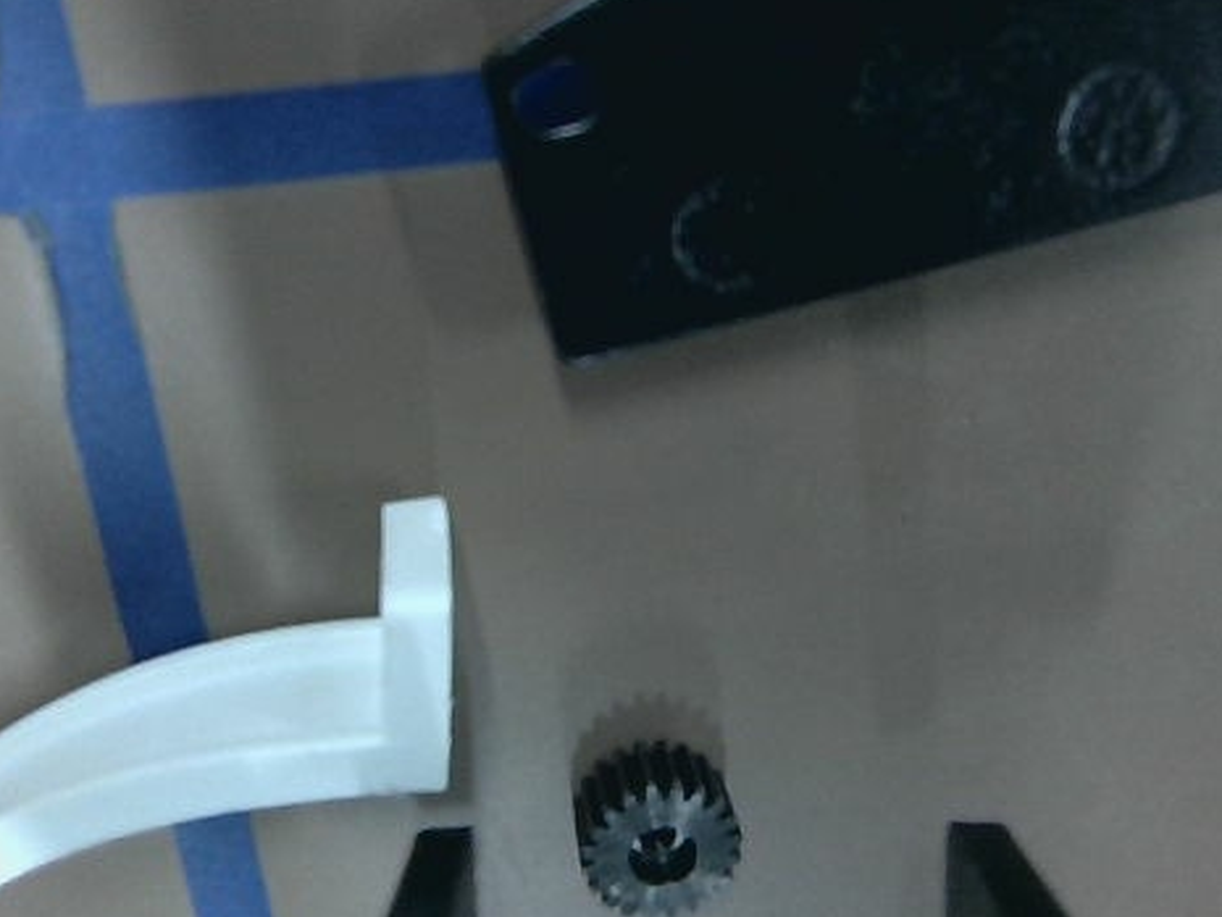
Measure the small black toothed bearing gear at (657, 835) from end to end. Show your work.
Physical size ≈ 2.2 cm
Endpoints: (629, 750), (682, 909)
Apparent size = √((682 − 629)² + (909 − 750)²) = 168 px
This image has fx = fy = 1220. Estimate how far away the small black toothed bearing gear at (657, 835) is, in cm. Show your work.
Distance from the camera = focal length × physical size / apparent size = 1220 × 2.2 / 168 = 16.0 cm
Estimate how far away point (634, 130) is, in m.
0.13
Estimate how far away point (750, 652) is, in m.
0.16
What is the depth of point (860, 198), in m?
0.13
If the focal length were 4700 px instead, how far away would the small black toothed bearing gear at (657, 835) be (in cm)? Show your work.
Distance from the camera = focal length × physical size / apparent size = 4700 × 2.2 / 168 = 61.5 cm
